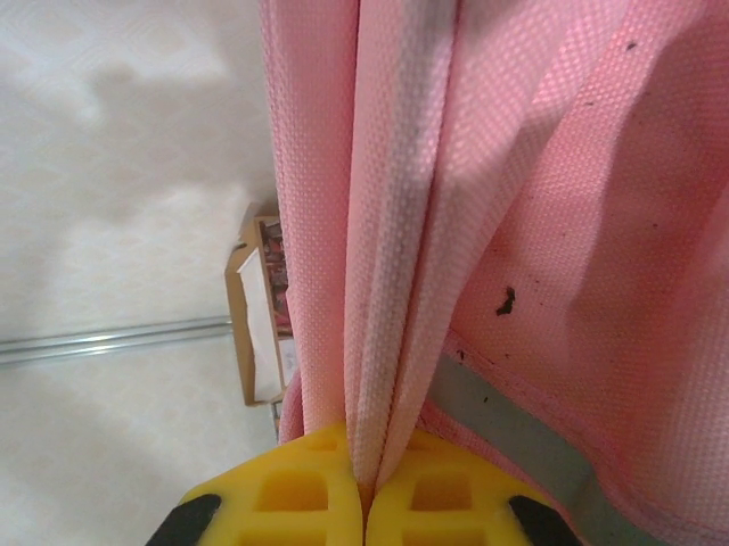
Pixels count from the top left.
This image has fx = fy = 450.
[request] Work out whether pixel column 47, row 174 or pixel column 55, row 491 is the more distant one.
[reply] pixel column 55, row 491
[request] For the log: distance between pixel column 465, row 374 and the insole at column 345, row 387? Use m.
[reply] Not in the image
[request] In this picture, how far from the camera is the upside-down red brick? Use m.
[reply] No upside-down red brick in view
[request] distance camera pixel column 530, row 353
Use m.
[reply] 0.096
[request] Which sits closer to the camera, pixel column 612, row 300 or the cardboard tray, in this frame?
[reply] pixel column 612, row 300
